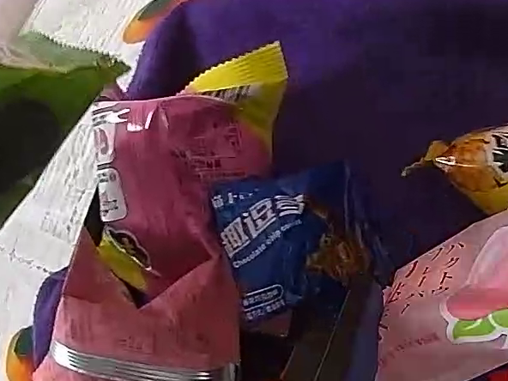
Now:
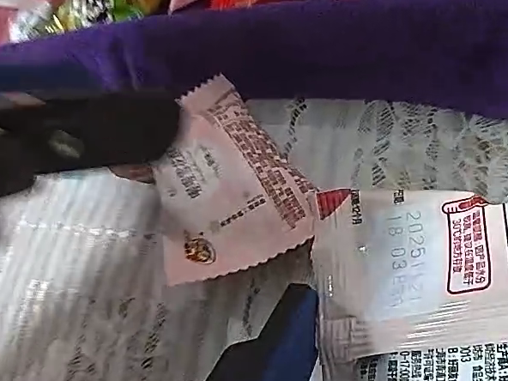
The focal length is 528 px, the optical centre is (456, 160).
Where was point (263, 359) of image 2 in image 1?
on the gripper
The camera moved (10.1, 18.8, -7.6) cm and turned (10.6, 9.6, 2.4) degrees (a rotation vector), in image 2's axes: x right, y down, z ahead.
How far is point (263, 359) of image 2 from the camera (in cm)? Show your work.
Same point in image 1: it moves with the camera, so can't triangulate
Depth ≈ 8.4 cm
